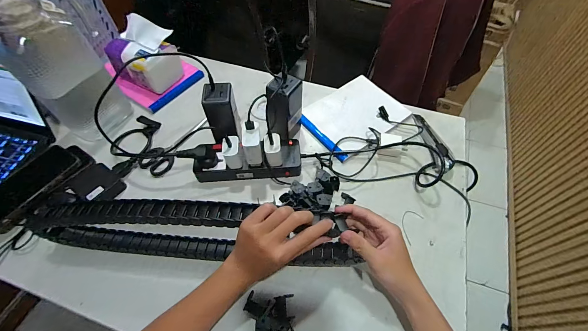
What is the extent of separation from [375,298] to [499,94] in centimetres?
247.5

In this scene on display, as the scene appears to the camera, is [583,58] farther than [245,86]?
Yes

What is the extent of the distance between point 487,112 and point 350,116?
1.950 meters

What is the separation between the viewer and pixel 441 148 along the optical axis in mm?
554

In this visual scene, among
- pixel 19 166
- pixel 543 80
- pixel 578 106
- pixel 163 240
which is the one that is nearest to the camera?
pixel 163 240

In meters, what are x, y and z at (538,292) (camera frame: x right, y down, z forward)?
(0.996, 0.519, 1.104)

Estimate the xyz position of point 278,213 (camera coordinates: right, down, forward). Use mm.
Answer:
(-19, 57, 328)

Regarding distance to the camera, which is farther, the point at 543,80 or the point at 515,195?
the point at 543,80

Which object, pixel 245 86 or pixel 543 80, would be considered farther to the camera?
pixel 543 80

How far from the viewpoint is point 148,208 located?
0.387 metres

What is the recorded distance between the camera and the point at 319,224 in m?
0.349

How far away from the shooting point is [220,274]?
36.6cm

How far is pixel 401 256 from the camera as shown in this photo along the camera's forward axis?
1.176 feet

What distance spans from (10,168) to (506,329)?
5.588ft

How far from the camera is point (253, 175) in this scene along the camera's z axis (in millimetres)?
521

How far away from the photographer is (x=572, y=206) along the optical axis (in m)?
1.084

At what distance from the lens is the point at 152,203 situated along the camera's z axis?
1.281 ft

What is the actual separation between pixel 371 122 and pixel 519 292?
1.188m

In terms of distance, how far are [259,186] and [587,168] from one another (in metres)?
1.345

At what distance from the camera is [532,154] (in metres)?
1.476

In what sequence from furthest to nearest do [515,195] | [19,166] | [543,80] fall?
[543,80] → [515,195] → [19,166]

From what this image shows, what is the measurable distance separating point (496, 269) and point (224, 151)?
1.464 metres

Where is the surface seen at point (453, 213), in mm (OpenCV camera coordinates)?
(290, 88, 496)
